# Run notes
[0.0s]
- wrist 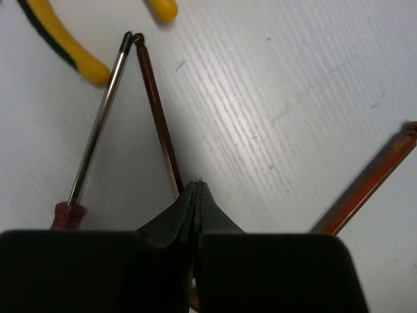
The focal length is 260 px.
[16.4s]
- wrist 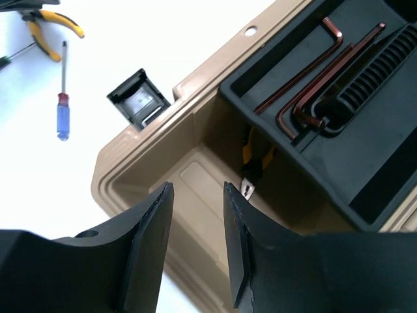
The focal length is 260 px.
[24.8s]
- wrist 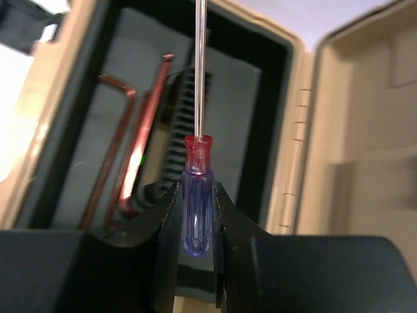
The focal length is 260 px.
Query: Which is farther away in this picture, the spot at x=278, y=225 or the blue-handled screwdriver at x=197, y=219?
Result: The spot at x=278, y=225
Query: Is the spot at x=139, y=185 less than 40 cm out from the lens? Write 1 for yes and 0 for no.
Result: 1
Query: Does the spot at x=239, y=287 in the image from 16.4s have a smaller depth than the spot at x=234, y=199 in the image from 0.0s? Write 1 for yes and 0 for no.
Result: 1
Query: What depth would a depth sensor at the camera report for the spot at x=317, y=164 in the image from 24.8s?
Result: 26.1 cm
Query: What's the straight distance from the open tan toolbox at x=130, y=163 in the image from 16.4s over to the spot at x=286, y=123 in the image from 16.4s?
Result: 17.7 cm
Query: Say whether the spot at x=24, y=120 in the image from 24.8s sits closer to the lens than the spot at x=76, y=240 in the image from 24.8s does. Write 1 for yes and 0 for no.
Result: 0
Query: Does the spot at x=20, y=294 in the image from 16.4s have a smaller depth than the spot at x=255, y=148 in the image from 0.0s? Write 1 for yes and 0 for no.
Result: 1
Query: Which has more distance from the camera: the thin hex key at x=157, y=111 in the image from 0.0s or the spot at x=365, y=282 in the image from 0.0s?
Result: The spot at x=365, y=282 in the image from 0.0s
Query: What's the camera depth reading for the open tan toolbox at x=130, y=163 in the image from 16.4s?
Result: 23.9 cm
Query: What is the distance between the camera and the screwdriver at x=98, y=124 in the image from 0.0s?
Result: 13.8 cm
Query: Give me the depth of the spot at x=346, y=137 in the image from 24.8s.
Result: 26.6 cm
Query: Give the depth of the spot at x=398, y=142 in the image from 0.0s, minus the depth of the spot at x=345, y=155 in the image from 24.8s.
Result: -10.5 cm
